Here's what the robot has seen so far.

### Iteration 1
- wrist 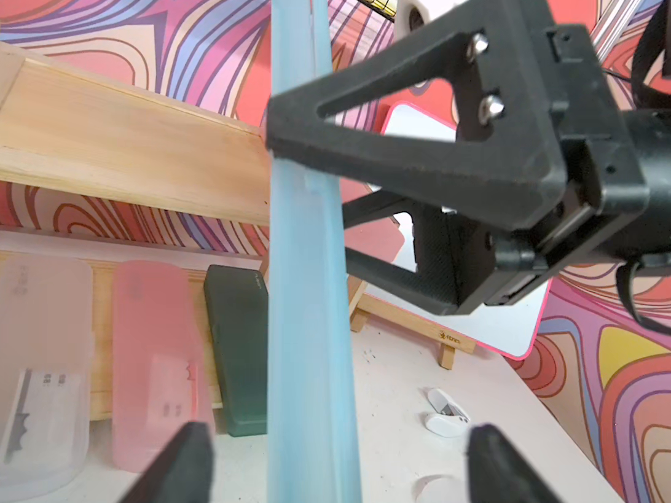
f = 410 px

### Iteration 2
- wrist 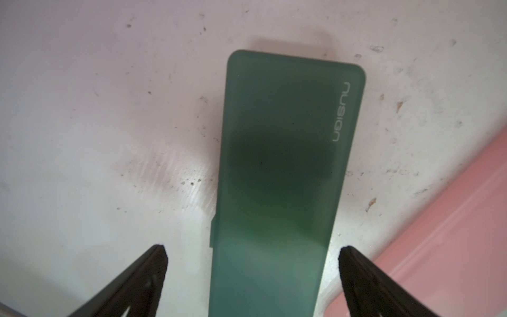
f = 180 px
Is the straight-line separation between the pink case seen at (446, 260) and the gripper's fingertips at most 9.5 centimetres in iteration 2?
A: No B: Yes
A: No
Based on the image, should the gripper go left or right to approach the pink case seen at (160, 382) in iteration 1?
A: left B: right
A: left
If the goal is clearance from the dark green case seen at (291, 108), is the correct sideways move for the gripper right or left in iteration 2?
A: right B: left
B: left
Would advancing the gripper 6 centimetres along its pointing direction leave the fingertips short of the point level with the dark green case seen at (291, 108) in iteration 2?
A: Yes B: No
B: No
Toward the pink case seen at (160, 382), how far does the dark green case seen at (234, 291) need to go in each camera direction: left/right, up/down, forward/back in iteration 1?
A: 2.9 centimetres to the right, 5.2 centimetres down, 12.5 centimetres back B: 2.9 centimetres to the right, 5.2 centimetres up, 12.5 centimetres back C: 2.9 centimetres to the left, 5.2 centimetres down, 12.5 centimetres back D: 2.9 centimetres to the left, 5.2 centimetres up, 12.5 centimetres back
C: 2.9 centimetres to the left, 5.2 centimetres down, 12.5 centimetres back
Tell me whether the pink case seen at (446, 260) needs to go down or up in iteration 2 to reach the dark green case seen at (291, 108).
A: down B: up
B: up
